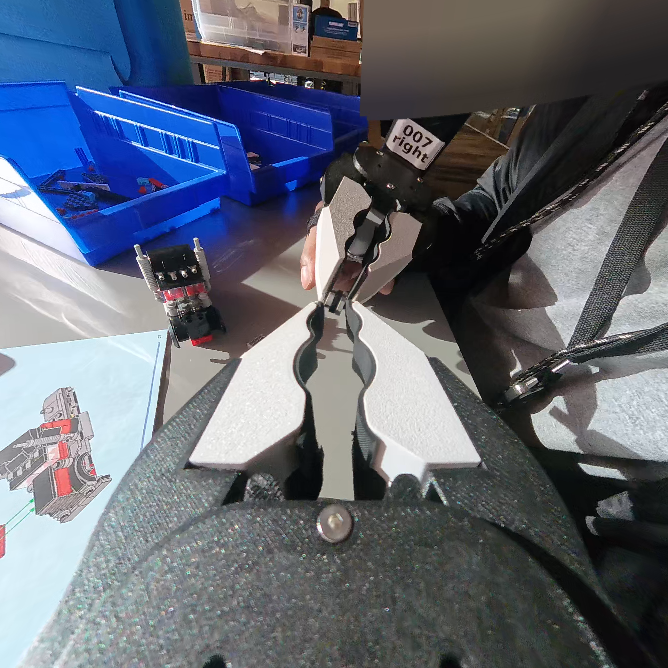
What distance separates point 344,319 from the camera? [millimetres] Around 275 mm
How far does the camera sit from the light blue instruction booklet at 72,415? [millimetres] Around 182 mm
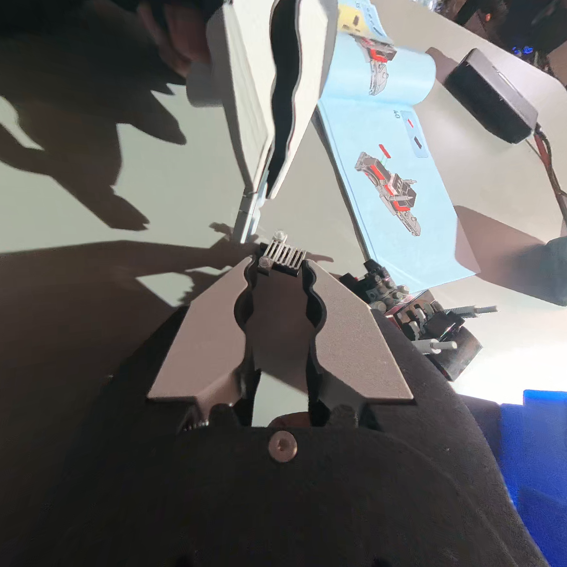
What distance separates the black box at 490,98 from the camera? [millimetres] Around 302 mm
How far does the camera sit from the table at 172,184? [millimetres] Around 156 mm
